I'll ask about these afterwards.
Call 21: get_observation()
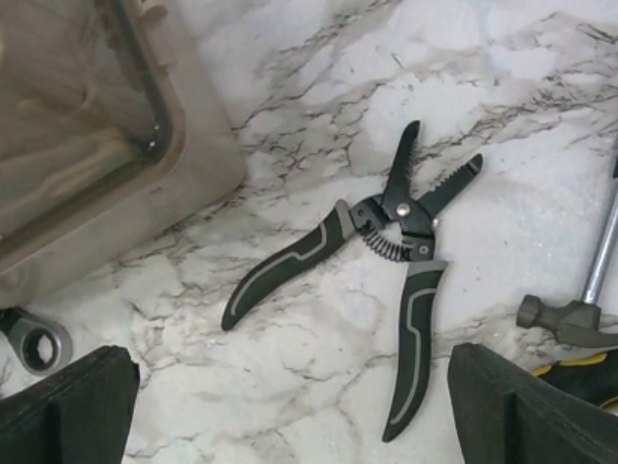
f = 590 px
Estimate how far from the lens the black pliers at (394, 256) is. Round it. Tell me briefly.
Around 13 inches.
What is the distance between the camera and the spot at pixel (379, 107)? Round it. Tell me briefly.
About 14 inches from the camera.
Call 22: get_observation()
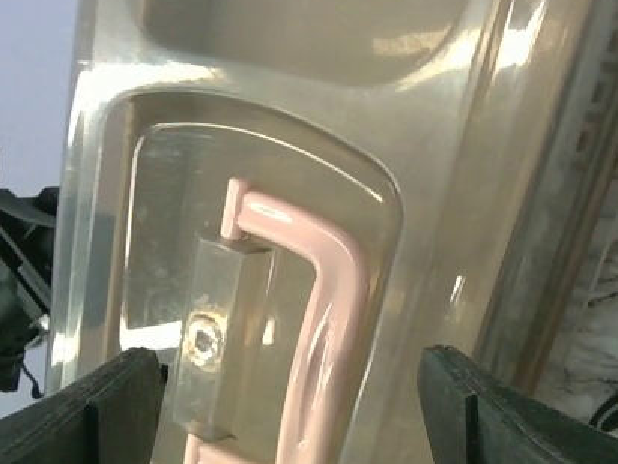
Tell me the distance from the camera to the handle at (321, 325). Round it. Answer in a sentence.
The camera is 8 inches from the handle at (321, 325).
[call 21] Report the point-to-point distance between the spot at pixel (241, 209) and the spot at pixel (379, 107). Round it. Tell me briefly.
Approximately 4 inches.
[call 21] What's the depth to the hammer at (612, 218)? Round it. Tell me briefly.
12 inches or so.
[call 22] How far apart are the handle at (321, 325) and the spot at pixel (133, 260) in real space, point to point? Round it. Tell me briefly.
Around 4 inches.
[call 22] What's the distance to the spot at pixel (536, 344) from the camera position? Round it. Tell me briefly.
13 inches, roughly.
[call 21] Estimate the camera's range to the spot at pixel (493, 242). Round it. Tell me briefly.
Roughly 13 inches.
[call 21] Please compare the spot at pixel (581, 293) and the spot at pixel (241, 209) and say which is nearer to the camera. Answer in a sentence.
I'd say the spot at pixel (581, 293).
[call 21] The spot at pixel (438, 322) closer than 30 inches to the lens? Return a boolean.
true
